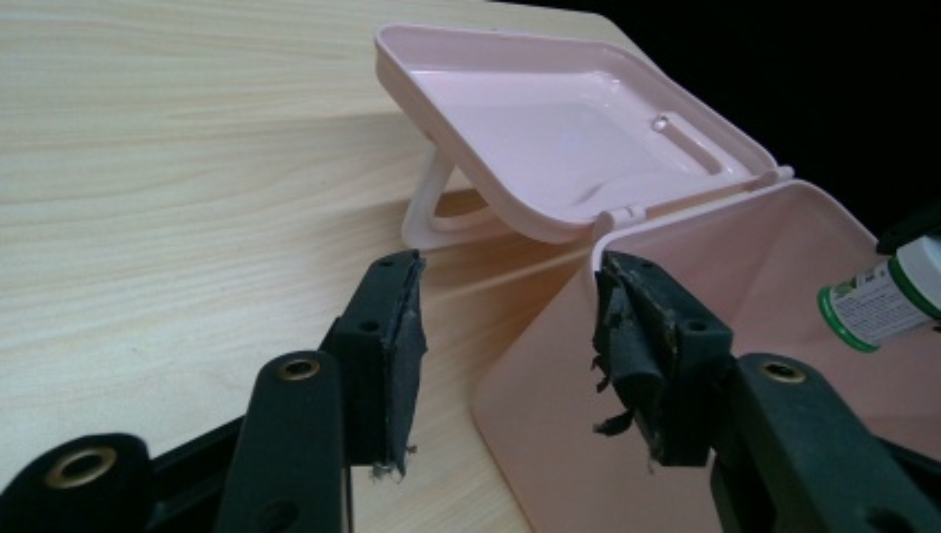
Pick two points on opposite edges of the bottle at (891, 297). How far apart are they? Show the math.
True span ≈ 3.4 cm
Endpoints: (875, 264), (908, 330)
Span in the image = √((908 - 875)² + (330 - 264)²) = 74 px
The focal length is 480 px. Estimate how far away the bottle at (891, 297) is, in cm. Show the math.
Depth = focal length · true span / span in the image = 480 · 3.4 / 74 = 22.1 cm
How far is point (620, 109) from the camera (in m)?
0.344
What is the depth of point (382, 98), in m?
0.385
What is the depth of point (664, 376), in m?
0.078
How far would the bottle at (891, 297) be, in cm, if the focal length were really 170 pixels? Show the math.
Depth = focal length · true span / span in the image = 170 · 3.4 / 74 = 7.8 cm
